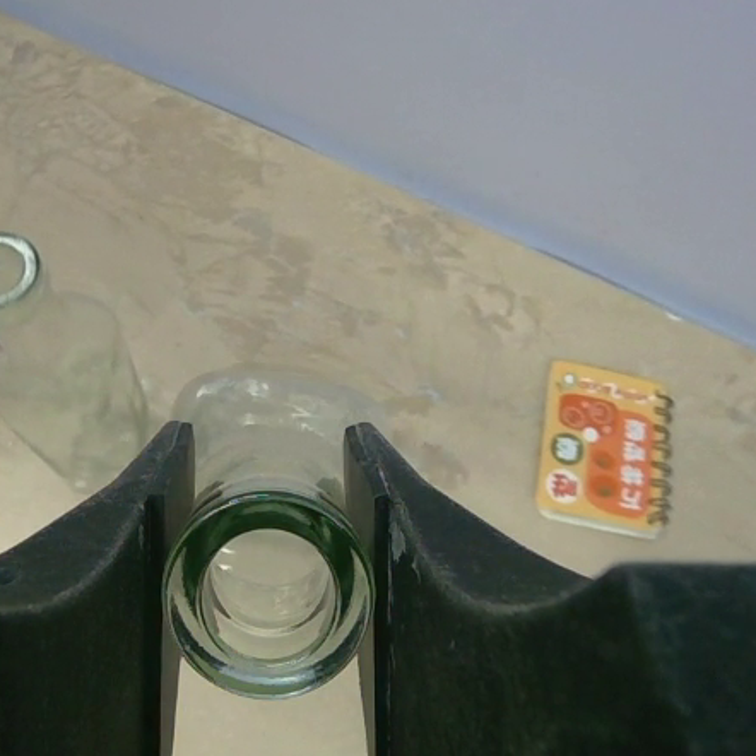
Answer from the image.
As the crow flies, the bottle at (267, 575) to the small orange spiral notebook at (604, 469) is 0.428 metres.
The estimated width of the small orange spiral notebook is 0.084 metres.
Between the small orange spiral notebook and the bottle at (267, 575), the one closer to the camera is the bottle.
